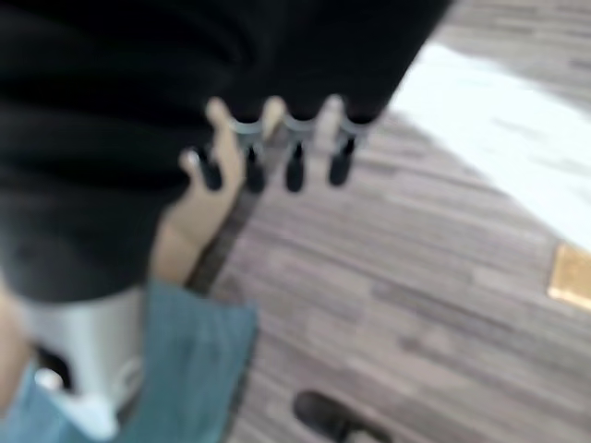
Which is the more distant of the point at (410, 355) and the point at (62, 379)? point at (410, 355)
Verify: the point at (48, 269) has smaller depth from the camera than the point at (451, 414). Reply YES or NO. YES
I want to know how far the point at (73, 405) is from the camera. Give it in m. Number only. 0.12
